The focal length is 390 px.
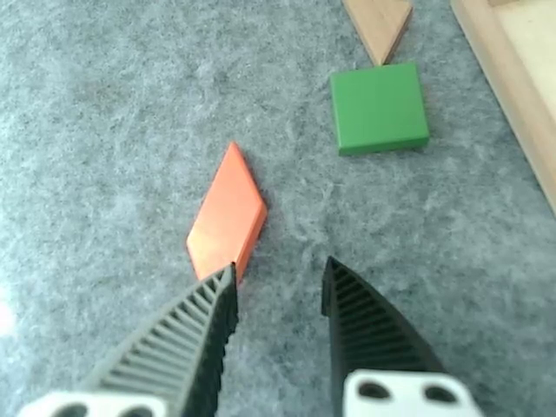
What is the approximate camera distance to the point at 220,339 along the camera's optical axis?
4.15 inches

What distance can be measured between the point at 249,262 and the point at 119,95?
9.7 cm

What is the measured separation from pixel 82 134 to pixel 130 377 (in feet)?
0.41

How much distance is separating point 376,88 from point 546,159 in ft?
0.20

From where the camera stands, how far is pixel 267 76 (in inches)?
6.54

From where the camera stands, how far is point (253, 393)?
135 mm

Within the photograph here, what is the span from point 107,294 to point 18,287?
39 millimetres

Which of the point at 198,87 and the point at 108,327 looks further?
the point at 198,87

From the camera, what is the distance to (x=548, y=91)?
0.14 meters

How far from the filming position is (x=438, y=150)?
14.6cm

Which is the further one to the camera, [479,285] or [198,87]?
[198,87]

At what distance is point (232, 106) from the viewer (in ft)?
0.54

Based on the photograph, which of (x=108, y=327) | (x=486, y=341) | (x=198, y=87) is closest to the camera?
(x=486, y=341)

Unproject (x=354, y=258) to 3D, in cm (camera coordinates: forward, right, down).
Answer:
(14.1, 2.8, 1.7)

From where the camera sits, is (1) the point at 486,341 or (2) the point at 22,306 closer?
(1) the point at 486,341

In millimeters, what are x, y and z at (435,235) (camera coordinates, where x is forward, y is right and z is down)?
(139, 56, 9)

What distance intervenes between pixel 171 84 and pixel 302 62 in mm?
58

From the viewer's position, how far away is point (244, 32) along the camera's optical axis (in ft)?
0.57

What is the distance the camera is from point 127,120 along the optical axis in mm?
172

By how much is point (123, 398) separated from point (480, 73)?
0.522 feet

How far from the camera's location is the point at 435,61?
0.511ft

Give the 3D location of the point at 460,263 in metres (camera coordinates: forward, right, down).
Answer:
(0.135, 0.063, 0.018)

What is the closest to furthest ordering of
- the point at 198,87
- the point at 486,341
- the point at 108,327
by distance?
the point at 486,341 → the point at 108,327 → the point at 198,87
